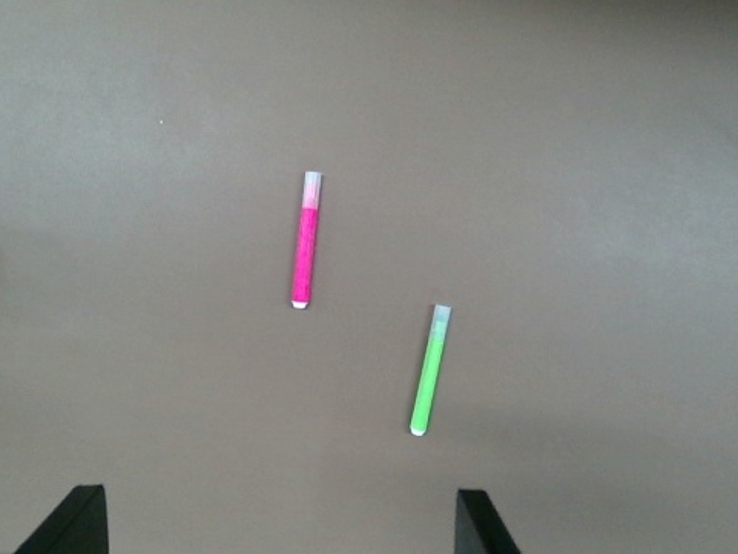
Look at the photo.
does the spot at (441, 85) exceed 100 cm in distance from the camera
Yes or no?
No.

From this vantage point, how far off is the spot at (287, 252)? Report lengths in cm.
Approximately 58 cm.

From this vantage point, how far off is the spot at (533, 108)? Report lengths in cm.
Approximately 60 cm.

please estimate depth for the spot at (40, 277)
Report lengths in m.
Approximately 0.57 m.

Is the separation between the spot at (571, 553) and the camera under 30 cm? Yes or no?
No.

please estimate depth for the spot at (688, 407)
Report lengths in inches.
Approximately 25 in.

